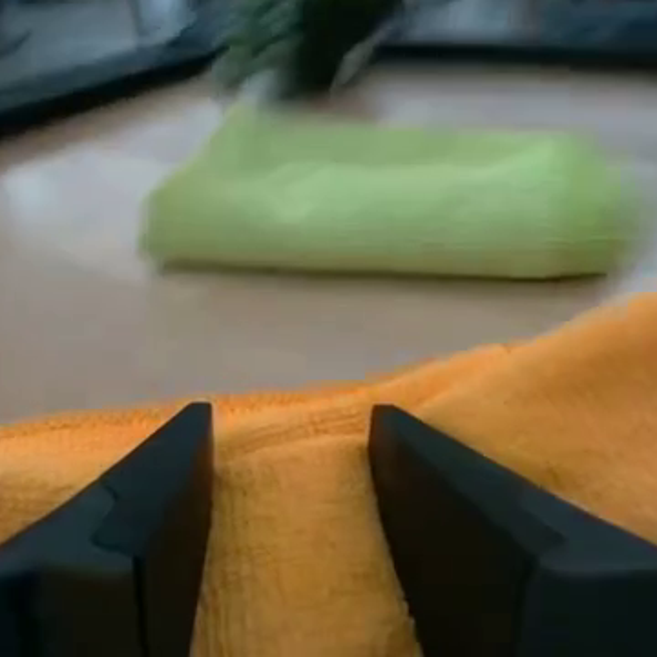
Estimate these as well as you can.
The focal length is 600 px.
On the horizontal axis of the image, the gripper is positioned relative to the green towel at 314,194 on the left.
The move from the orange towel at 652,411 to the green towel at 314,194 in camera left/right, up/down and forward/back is 5.2 cm to the left, 6.1 cm up and 9.3 cm forward.
